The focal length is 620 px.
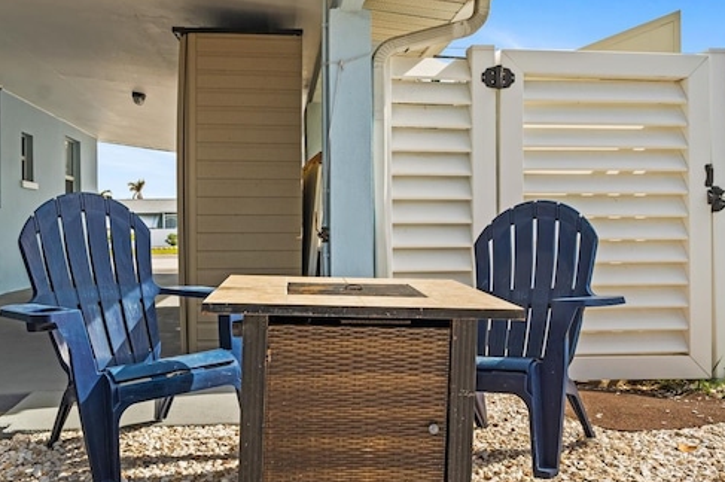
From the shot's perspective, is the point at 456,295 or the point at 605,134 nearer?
the point at 456,295

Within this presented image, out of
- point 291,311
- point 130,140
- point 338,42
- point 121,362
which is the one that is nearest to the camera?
point 291,311

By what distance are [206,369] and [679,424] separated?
222 centimetres

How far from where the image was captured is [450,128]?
3.52 metres

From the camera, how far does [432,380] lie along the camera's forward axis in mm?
1731

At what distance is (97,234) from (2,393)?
51.1 inches

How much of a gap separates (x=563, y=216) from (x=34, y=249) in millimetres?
2169

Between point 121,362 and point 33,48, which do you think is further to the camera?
point 33,48

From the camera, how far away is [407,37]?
339 cm

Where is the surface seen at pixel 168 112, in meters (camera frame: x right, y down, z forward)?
(-2.19, -1.45, 6.93)

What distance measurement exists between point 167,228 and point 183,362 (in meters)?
30.8

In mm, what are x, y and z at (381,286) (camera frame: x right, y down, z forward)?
(68, 164, 2233)

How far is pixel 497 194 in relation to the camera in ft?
11.7

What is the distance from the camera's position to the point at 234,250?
4148 millimetres

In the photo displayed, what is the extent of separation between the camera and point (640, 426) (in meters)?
2.93

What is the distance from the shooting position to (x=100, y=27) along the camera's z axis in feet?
14.3

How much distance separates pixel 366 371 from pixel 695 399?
8.33ft

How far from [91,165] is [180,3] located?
642cm

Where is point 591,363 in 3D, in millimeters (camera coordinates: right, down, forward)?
(1334, 719, 3692)

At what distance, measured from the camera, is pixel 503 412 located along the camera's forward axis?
3119 mm

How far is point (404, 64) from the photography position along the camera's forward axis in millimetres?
3488

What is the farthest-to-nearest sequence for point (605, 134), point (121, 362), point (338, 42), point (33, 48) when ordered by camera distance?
point (33, 48), point (605, 134), point (338, 42), point (121, 362)

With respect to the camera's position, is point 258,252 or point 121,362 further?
point 258,252
